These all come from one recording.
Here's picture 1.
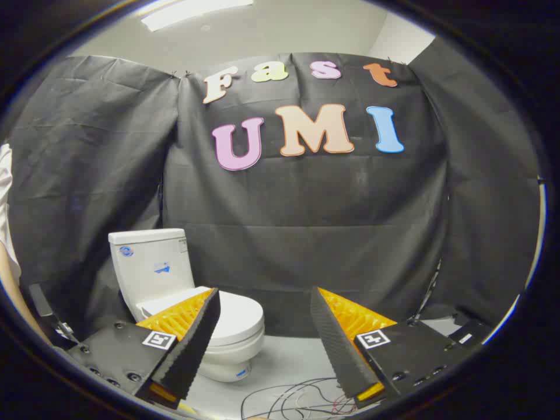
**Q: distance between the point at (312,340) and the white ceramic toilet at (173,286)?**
71.5 cm

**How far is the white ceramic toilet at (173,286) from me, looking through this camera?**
65.0 cm

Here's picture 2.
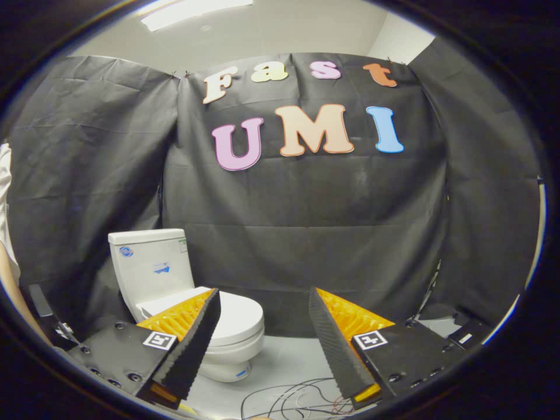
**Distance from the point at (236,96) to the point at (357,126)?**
67.6 cm

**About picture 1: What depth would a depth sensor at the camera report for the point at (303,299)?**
83.3 cm

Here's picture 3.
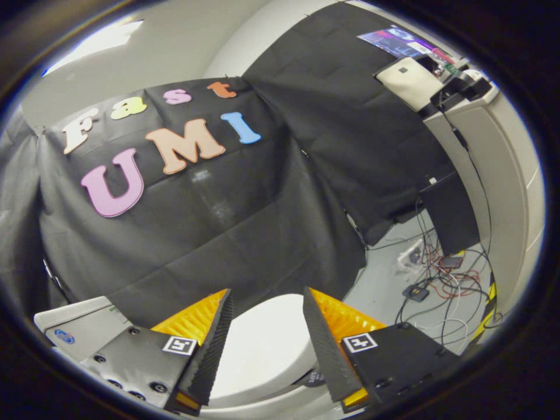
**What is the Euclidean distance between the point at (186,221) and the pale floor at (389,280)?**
91.9 cm

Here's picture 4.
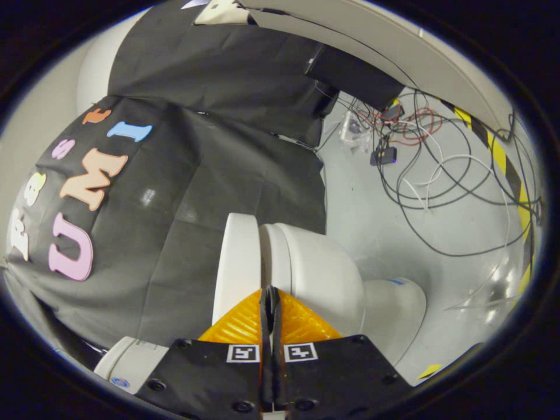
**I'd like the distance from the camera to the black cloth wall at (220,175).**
83.1 cm

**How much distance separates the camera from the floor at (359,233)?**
61.8 cm

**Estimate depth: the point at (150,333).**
41.7 cm

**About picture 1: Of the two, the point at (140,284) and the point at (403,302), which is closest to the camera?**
The point at (140,284)

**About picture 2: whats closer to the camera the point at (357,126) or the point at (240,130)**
The point at (357,126)

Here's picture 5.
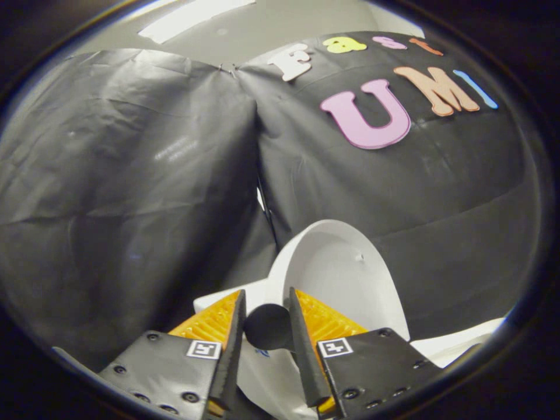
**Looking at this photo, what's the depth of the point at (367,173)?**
56.1 cm

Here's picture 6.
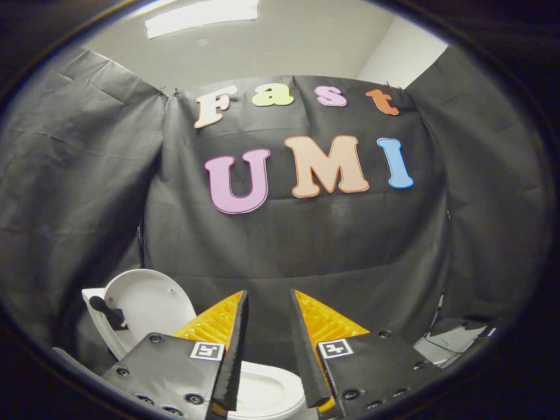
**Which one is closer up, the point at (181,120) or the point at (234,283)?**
The point at (234,283)

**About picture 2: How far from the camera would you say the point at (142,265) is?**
53.6 cm

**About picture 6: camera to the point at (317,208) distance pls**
72.8 cm

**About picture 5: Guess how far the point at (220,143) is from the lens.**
56.9 cm

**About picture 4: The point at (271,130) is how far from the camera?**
108.4 cm

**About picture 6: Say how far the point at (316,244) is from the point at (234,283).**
36.7 cm

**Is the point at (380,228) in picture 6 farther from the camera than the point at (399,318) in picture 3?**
Yes

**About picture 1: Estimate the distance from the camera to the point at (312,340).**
71.3 cm

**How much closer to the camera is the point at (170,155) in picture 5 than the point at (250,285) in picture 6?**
22.5 cm

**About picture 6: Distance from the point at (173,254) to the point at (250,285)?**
36.4 cm

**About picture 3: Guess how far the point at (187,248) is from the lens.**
64.7 cm

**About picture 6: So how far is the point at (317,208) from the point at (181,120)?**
91.8 cm

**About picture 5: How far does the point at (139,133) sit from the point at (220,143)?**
27.0 cm

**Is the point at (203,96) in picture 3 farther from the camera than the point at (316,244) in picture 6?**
Yes

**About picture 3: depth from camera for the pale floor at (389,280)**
70.9 cm

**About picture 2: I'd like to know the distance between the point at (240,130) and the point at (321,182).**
50.6 cm

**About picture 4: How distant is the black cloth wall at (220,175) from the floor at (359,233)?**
64.9 cm

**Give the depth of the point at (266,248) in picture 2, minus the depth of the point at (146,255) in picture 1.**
30.6 cm

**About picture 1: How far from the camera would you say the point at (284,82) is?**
81.0 cm

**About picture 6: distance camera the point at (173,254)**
71.5 cm

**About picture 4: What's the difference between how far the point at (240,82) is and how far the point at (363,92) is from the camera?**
35.7 cm

